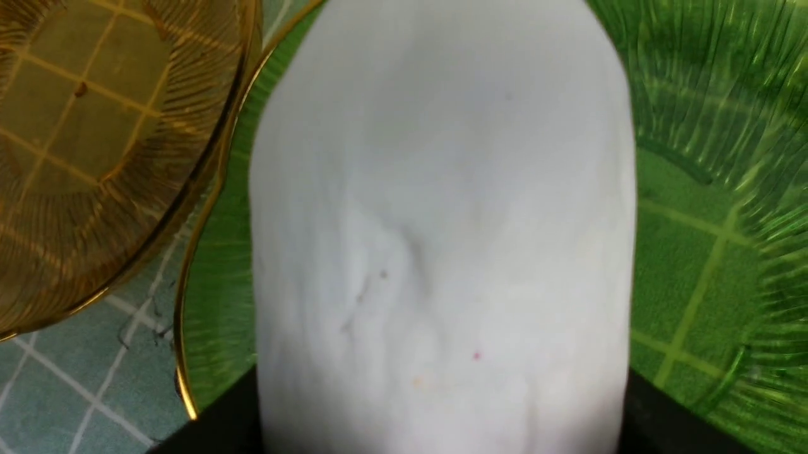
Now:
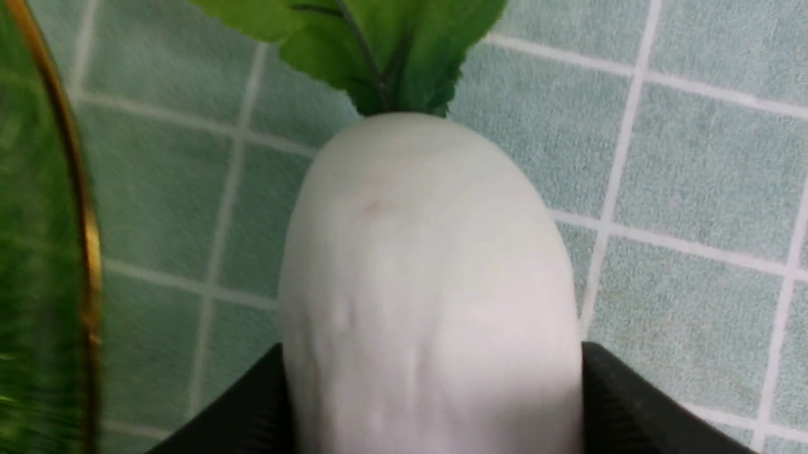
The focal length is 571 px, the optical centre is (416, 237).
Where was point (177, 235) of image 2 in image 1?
out of view
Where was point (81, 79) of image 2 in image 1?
out of view
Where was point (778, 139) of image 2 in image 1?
out of view
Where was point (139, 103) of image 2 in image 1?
out of view
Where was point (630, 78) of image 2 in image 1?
out of view
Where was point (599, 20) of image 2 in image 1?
out of view
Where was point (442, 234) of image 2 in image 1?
out of view
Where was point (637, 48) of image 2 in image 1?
out of view
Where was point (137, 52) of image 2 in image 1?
out of view
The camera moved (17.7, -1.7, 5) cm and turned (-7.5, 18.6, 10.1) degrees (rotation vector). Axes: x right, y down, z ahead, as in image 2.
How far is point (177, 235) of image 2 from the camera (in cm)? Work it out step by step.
Same point in image 1: out of view, so can't triangulate
Depth by eye ≈ 14.9 cm
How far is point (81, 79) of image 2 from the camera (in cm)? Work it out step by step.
Same point in image 1: out of view, so can't triangulate
Depth by eye ≈ 15.4 cm
